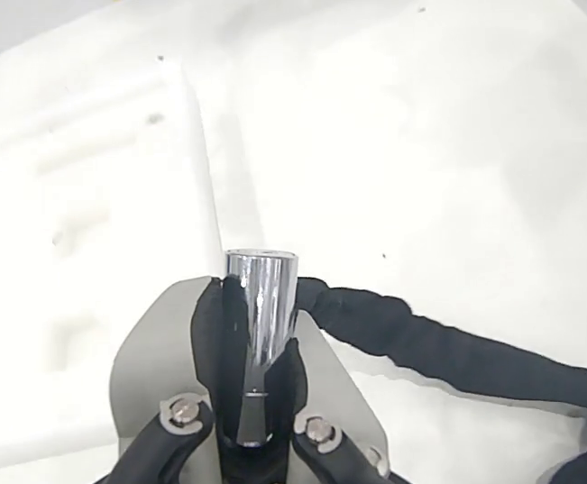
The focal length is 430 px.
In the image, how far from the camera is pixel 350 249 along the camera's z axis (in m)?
0.311

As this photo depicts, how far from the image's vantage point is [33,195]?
0.361m

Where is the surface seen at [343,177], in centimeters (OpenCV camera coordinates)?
(3.8, -4.8, 34.6)

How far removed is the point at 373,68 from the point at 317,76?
0.158 feet

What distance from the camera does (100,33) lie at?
0.526 meters

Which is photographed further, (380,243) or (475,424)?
(380,243)

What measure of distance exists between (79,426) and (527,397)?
0.846ft

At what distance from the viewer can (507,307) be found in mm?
269

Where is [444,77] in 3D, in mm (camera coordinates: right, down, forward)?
(122, -131, 383)

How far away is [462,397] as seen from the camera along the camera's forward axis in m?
0.243

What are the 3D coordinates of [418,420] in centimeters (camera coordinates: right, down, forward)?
(7.3, 10.2, 24.0)

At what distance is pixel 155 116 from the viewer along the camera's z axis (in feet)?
1.246

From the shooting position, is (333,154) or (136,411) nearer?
(136,411)

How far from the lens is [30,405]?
249 mm

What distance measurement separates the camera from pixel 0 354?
0.917 ft

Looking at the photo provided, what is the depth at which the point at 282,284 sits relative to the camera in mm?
108

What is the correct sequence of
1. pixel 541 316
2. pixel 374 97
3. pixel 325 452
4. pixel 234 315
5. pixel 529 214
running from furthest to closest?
pixel 374 97 → pixel 529 214 → pixel 541 316 → pixel 234 315 → pixel 325 452

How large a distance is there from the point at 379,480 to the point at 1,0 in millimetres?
2586

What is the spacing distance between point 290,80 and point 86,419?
330 millimetres

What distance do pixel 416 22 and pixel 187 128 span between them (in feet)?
0.749

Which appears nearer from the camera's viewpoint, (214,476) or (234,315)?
(214,476)

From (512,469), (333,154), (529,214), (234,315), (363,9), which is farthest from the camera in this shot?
(363,9)

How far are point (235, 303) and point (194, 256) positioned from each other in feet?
0.619
